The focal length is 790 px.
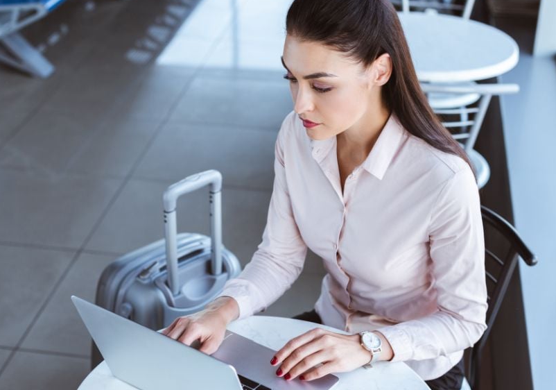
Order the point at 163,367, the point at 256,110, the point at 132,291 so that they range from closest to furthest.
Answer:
the point at 163,367 < the point at 132,291 < the point at 256,110

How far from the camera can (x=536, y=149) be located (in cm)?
314

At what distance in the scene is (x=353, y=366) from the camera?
4.53 feet

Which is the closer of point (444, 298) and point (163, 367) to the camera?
point (163, 367)

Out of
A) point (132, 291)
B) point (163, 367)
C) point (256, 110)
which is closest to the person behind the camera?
point (163, 367)

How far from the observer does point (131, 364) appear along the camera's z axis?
131 centimetres

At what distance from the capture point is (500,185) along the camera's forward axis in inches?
122

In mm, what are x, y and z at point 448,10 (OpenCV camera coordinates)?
(1145, -1239, 5390)

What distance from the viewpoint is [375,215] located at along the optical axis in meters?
1.57

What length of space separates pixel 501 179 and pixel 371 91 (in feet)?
5.76

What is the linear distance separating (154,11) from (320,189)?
4589 millimetres

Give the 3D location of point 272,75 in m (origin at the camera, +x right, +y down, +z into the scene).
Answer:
(-0.03, -0.72, 4.83)

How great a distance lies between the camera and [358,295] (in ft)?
5.61

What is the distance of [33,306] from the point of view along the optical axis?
111 inches

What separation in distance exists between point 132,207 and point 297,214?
1876 millimetres

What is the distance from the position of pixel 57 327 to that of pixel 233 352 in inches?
57.2

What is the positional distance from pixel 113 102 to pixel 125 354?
3.31 metres

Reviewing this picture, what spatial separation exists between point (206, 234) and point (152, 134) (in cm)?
106

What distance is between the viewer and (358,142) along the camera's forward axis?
160 centimetres

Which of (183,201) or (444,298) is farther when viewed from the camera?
(183,201)

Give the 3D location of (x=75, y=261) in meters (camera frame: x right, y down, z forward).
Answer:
(-0.79, 0.26, 3.07)

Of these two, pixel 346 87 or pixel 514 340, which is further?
pixel 514 340

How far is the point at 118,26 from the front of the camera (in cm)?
557
